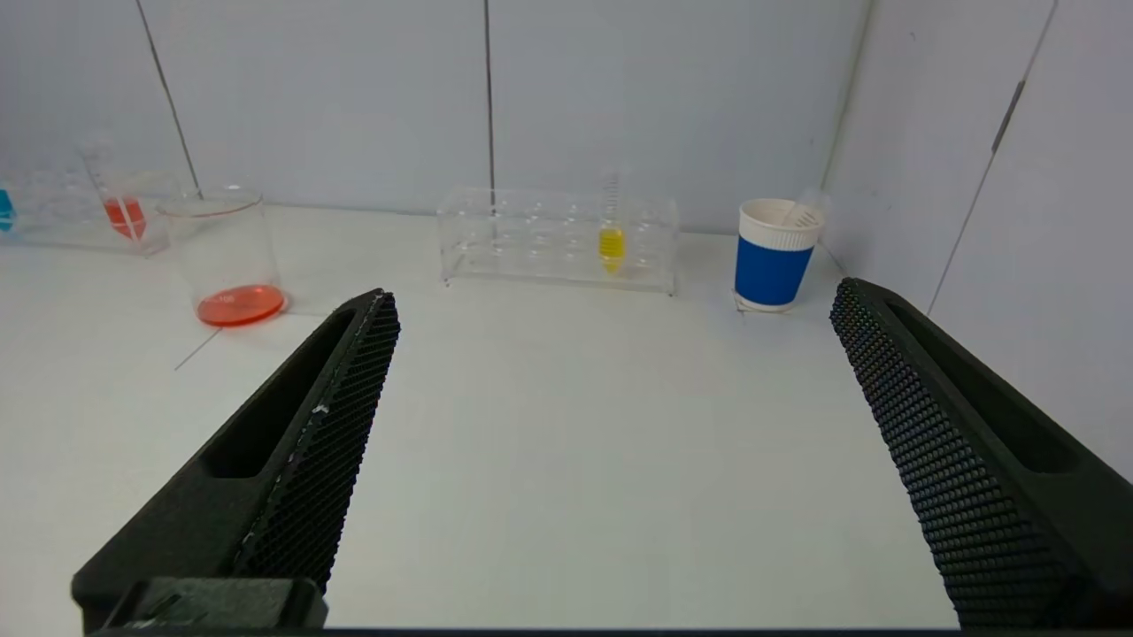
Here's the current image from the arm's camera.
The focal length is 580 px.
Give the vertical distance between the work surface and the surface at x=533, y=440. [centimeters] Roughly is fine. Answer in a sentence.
It's 0 cm up.

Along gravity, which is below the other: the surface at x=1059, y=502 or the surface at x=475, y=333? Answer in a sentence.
It's the surface at x=475, y=333.

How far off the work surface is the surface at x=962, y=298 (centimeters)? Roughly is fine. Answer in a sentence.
Its height is 8 cm.

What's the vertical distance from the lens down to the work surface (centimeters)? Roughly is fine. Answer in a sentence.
It's 27 cm up.

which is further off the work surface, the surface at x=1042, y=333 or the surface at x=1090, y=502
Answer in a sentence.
It's the surface at x=1090, y=502.

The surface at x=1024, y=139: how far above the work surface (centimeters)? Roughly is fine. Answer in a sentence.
Its height is 19 cm.

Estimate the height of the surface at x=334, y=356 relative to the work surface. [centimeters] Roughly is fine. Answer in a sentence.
Its height is 21 cm.

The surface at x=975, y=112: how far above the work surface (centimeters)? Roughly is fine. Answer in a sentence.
It's 20 cm up.

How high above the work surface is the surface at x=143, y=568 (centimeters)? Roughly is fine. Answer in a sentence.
It's 21 cm up.

